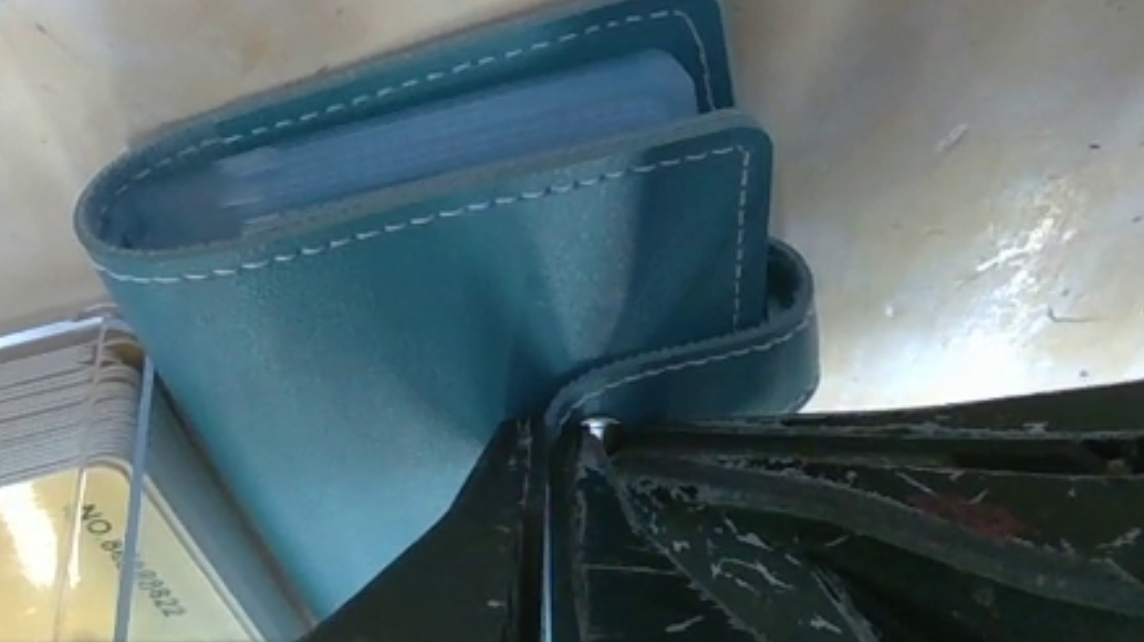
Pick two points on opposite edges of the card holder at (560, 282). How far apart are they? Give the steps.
Actual size ≈ 7.5 cm
Edges: (175, 402), (768, 143)
Size in the image = √((768 - 175)² + (402 - 143)²) = 647 px
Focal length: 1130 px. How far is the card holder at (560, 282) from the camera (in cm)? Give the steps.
Depth = focal length × actual size / size in the image = 1130 × 7.5 / 647 = 13.1 cm
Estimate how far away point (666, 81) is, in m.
0.124
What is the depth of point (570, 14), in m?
0.123
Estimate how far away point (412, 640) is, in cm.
7.9
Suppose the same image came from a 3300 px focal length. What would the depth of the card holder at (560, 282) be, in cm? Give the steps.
Depth = focal length × actual size / size in the image = 3300 × 7.5 / 647 = 38.3 cm
